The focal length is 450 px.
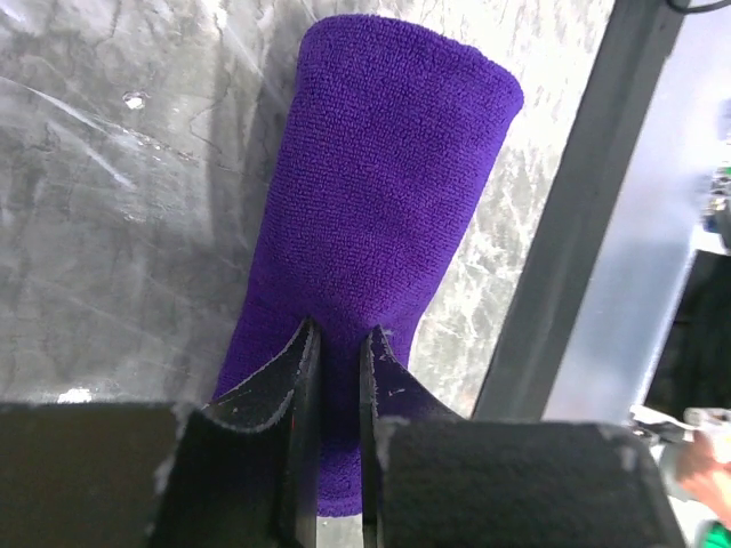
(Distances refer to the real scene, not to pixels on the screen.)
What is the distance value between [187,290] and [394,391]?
0.087 meters

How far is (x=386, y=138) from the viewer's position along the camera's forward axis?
12.0 centimetres

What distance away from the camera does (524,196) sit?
0.917 feet

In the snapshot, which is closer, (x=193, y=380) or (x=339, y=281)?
(x=339, y=281)

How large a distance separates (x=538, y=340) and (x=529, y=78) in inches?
7.67

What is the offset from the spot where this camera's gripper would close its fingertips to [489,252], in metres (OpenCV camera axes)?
(0.081, -0.032, 0.118)

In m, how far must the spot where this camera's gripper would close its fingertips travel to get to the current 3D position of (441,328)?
0.116

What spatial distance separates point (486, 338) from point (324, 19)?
0.738 feet

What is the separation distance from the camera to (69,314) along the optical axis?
0.401ft

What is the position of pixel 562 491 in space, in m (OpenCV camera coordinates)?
(0.014, 0.015, 0.030)

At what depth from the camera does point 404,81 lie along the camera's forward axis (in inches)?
4.65

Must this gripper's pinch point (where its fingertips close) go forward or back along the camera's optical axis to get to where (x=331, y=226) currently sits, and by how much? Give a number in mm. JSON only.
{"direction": "back", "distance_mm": 25}

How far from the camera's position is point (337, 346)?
13.2 centimetres

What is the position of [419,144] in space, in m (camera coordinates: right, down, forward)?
(0.015, -0.036, 0.122)

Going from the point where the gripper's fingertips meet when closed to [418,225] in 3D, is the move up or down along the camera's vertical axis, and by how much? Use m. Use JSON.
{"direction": "up", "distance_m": 0.032}

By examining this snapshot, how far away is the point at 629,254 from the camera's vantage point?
457 mm

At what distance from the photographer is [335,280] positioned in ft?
0.415

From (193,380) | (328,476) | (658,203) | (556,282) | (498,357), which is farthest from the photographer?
(658,203)

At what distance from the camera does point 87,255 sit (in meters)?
0.122

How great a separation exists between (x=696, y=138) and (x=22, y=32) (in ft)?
2.092

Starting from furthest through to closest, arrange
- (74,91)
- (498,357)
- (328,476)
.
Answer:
(498,357), (328,476), (74,91)

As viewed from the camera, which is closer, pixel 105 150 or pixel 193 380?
pixel 105 150

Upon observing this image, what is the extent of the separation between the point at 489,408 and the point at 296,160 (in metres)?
0.260

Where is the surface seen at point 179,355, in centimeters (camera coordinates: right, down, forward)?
(-6.1, 2.6, 14.8)

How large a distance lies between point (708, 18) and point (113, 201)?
555 millimetres

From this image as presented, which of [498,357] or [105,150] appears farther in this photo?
[498,357]

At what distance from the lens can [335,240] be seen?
124 millimetres
